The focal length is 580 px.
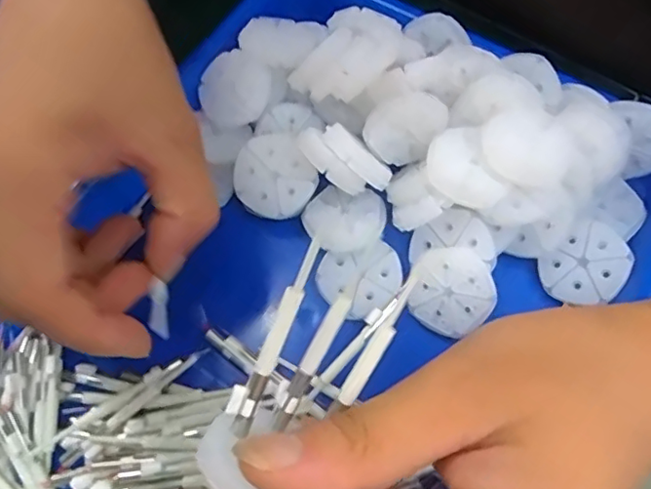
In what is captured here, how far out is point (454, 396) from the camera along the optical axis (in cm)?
14.9

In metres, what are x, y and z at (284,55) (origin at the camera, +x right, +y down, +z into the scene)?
(-0.020, -0.094, 0.291)

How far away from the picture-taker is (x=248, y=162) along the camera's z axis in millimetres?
275

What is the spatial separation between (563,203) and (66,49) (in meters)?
0.203

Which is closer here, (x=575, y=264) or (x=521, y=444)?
(x=521, y=444)

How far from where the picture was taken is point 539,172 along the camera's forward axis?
0.240 meters

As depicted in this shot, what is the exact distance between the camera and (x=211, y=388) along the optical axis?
0.816ft

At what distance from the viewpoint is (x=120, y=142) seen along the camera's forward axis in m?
0.202

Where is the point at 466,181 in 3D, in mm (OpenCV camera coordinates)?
(60, -27, 243)

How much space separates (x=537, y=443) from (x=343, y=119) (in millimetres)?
187

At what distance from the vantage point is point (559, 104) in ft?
0.868

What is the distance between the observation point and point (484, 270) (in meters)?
0.250

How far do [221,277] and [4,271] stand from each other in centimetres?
9.9

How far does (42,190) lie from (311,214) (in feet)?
0.401

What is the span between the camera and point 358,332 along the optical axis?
256 mm

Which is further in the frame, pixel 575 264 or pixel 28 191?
pixel 575 264

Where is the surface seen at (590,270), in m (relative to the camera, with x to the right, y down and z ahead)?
(0.117, 0.012, 0.254)

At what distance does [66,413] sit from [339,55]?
7.69 inches

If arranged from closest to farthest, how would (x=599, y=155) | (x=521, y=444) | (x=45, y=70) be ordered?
(x=521, y=444), (x=45, y=70), (x=599, y=155)

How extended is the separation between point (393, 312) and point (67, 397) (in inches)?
5.76

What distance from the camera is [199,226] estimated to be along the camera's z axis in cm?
22.8

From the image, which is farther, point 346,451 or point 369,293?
point 369,293

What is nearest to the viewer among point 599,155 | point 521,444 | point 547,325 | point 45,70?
point 521,444
